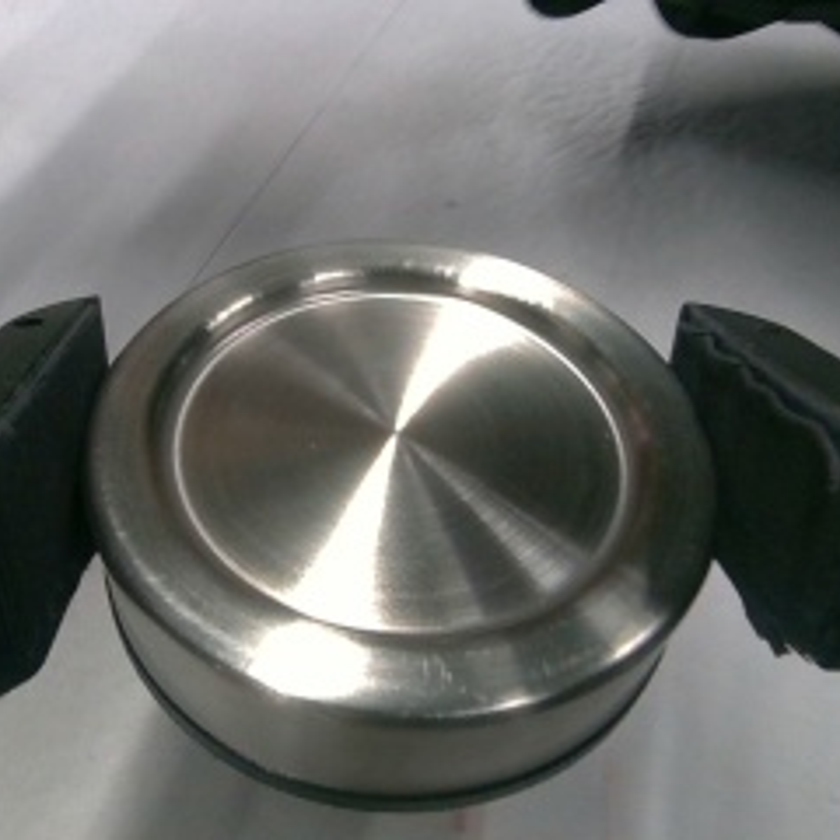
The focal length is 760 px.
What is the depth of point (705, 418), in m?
0.093
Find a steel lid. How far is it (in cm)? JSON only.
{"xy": [397, 481], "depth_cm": 8.3}
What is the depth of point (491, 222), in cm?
19.8
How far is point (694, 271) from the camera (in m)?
0.192
